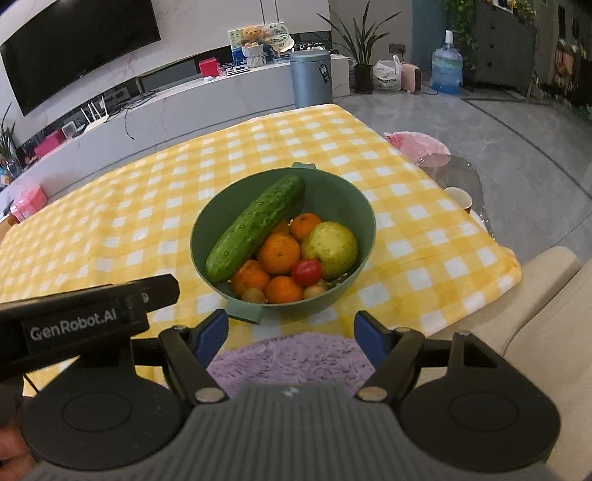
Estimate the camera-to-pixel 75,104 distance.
About 134.5 cm.
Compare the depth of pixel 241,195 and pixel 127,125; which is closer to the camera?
Pixel 241,195.
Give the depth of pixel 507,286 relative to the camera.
About 27.3 cm.
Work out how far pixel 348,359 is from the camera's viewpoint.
About 16.9 cm.
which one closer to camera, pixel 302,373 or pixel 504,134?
Pixel 302,373.
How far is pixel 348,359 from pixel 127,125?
About 187.9 cm.
